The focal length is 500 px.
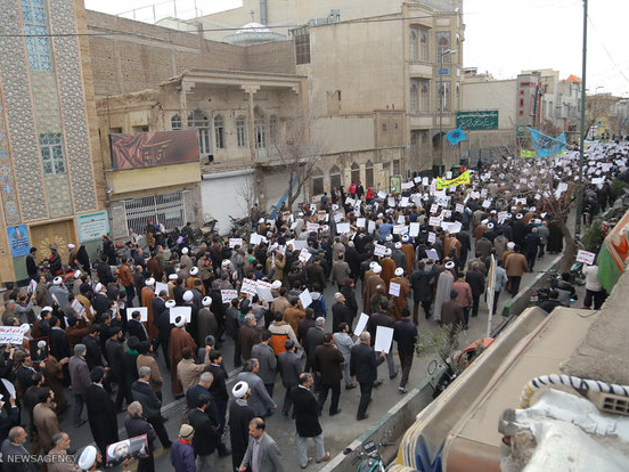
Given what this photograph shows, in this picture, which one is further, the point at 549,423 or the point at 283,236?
the point at 283,236

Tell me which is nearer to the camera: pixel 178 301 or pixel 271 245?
pixel 178 301

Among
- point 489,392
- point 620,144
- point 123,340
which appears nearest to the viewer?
point 489,392

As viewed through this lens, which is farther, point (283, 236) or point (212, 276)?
point (283, 236)

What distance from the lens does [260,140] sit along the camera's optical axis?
31680mm

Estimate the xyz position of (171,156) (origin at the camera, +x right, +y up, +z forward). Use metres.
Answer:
(-6.01, 3.32, 20.96)

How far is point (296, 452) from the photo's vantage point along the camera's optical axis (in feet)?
23.7

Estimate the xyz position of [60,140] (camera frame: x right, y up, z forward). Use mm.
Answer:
(-8617, 3233, 16885)

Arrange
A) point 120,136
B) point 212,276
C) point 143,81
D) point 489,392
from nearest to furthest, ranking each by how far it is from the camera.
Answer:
point 489,392
point 212,276
point 120,136
point 143,81

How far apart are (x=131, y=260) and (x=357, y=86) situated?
1093 inches

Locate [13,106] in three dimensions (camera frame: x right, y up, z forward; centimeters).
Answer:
(-934, 401, 1537)

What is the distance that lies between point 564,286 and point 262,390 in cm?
652

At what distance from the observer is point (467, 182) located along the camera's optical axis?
24300 millimetres

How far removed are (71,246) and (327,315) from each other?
825 cm

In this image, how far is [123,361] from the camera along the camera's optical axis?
26.2 ft

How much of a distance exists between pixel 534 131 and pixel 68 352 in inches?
741

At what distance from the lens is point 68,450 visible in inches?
286

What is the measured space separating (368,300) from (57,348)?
6224mm

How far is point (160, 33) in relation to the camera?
3126cm

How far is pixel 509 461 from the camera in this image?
228 centimetres

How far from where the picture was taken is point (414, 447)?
10.7 feet

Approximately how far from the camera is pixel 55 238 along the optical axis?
17.1 metres

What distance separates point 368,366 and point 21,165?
44.6 ft
